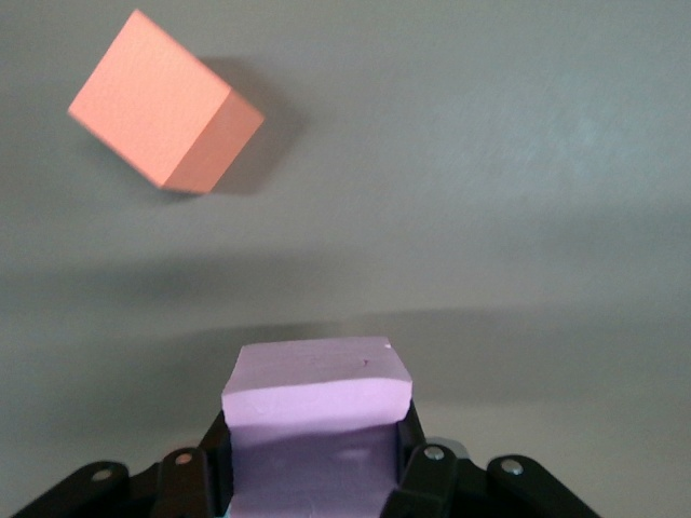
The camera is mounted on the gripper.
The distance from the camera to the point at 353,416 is 5.5 in.
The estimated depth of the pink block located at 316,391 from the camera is 5.4 in.
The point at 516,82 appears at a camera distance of 9.6 in.
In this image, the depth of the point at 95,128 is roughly 7.6 in.
